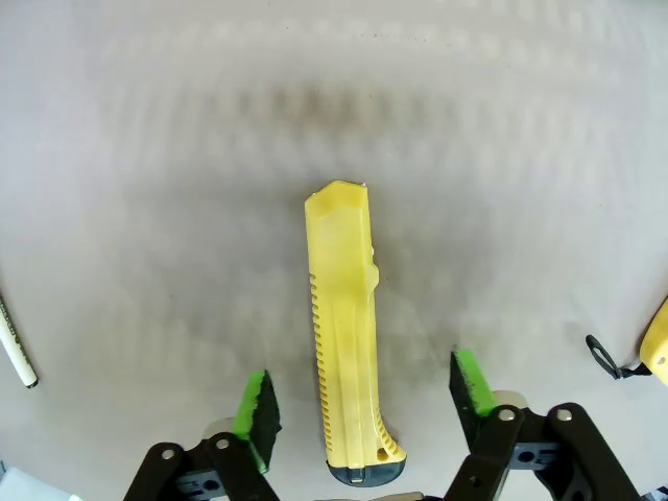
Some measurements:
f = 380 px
**Could you work out the distance between the yellow-and-black utility knife at pixel (347, 356) and the white marker at pixel (16, 350) (metres)?**
0.190 m.

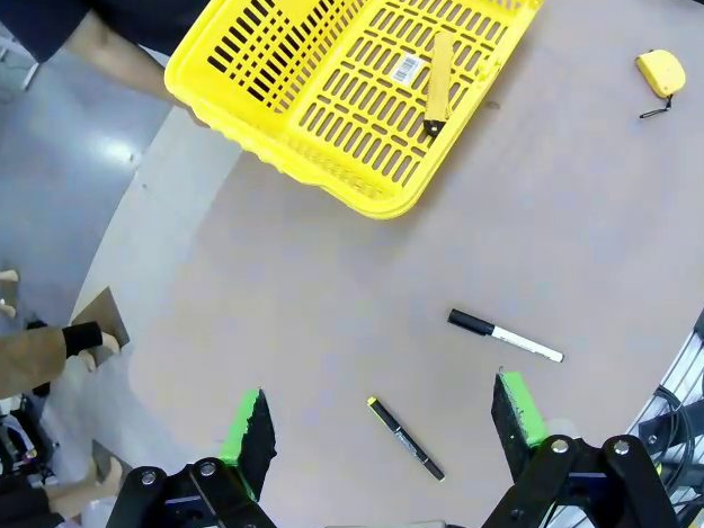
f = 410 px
**Could you work out the distance between the yellow-and-black utility knife at pixel (439, 84) and the pen at pixel (406, 438) (metres)?**
0.405 m.

